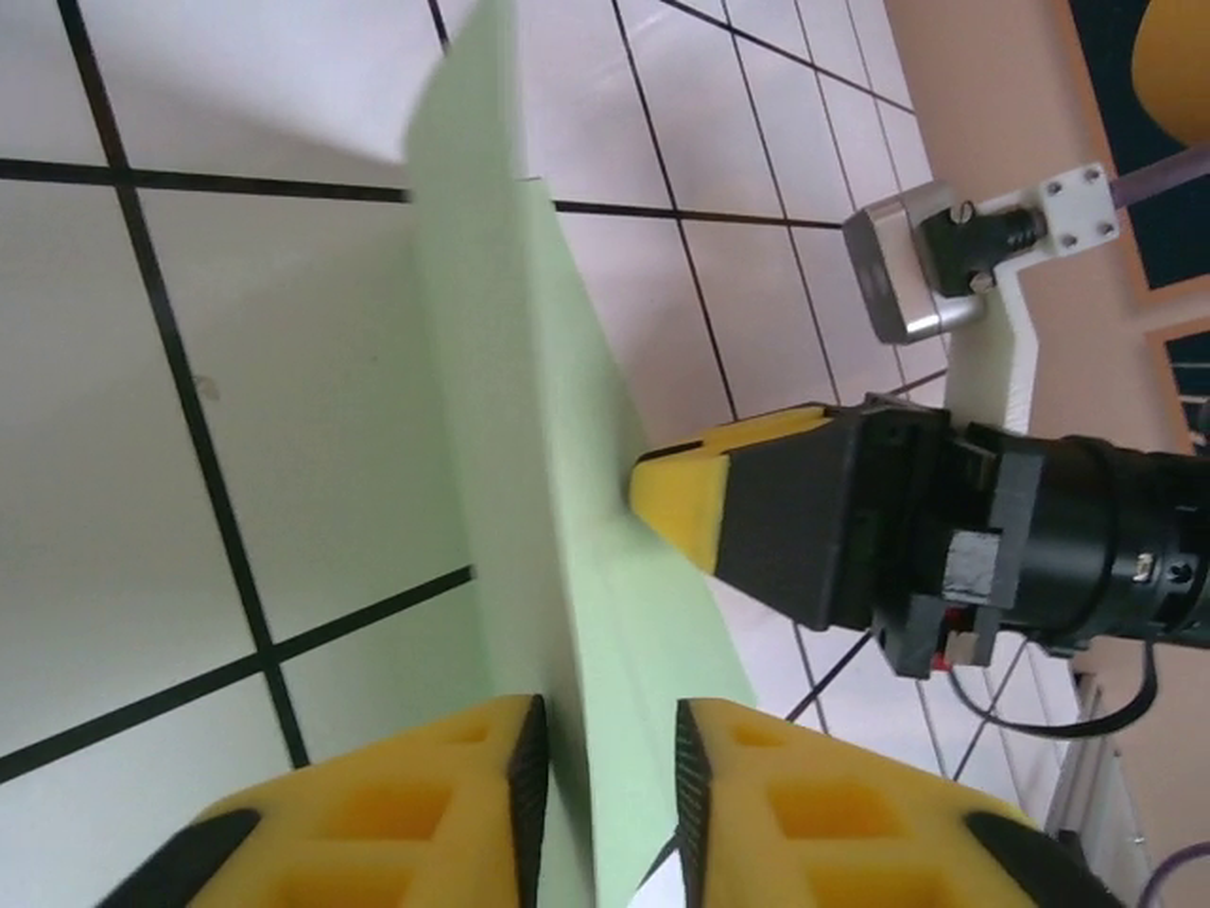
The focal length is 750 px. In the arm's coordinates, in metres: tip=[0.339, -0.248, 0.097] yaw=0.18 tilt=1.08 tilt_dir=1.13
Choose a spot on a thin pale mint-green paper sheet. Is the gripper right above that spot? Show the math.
Thin pale mint-green paper sheet: pixel (602, 623)
Spot straight below the gripper: (288, 726)
Gap right in the picture ~ 0.092 m
Gap up in the picture ~ 0.029 m
Picture right, in the arm's axes = (cos(yaw), sin(yaw)) = (cos(0.18), sin(0.18)) = (0.984, 0.179)
Picture up, in the arm's axes = (-sin(yaw), cos(yaw)) = (-0.179, 0.984)
Move = gap right * picture right + gap up * picture up = 0.092 * (0.984, 0.179) + 0.029 * (-0.179, 0.984) = (0.085, 0.045) m
Goal = tip + move = (0.339, -0.248) + (0.085, 0.045) = (0.424, -0.203) m
Length of the move = sqrt(0.085**2 + 0.045**2) = 0.096 m
Lined up (within 0.02 m)? 0.096 >= 0.02, so no
